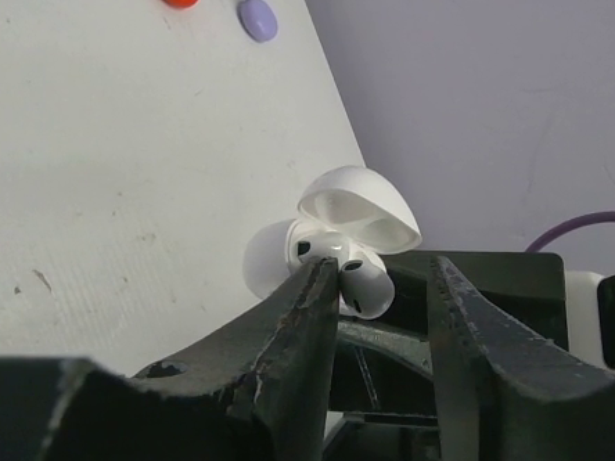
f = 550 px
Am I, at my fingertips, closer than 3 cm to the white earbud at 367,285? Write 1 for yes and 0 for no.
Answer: 1
